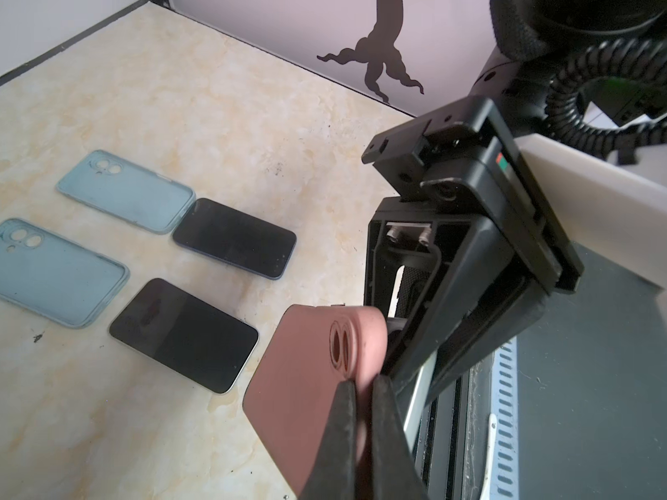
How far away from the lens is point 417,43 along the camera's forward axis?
54.5cm

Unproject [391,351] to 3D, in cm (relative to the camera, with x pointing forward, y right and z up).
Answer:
(10.3, 2.2, -3.5)

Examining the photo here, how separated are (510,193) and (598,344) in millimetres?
502

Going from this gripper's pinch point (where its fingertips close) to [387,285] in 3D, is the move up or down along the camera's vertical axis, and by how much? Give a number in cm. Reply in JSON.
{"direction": "up", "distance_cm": 3.1}

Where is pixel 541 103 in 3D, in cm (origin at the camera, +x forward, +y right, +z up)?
(11.4, 9.2, 6.1)

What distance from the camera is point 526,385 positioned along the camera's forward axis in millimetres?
366

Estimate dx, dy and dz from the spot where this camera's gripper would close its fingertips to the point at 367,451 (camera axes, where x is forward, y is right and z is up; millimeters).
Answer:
(-19, 1, -5)

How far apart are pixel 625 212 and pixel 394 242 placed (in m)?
0.079

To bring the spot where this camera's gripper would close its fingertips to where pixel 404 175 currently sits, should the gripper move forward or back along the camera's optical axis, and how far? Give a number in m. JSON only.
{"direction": "forward", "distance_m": 0.019}

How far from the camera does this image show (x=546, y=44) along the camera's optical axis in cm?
10.7

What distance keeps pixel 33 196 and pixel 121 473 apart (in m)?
0.328

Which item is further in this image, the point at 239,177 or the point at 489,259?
the point at 239,177

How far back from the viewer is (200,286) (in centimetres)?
36.4

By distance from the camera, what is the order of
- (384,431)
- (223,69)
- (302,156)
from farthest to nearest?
1. (223,69)
2. (302,156)
3. (384,431)

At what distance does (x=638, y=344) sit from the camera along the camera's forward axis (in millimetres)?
419

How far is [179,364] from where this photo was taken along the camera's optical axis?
31.9cm

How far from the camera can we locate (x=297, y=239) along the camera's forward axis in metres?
0.413

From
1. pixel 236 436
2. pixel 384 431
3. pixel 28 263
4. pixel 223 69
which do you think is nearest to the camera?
pixel 384 431

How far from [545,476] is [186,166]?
612 millimetres

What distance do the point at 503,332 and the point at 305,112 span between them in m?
0.521

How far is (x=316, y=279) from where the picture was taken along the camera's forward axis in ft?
1.281

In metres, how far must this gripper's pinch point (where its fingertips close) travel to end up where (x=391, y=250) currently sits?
0.061

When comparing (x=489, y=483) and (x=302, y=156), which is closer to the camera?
(x=489, y=483)

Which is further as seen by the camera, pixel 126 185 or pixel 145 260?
pixel 126 185

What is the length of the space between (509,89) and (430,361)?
0.387ft

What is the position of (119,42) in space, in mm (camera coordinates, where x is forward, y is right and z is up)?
(531, -386, 354)

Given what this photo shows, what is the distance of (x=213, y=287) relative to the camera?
1.202 feet
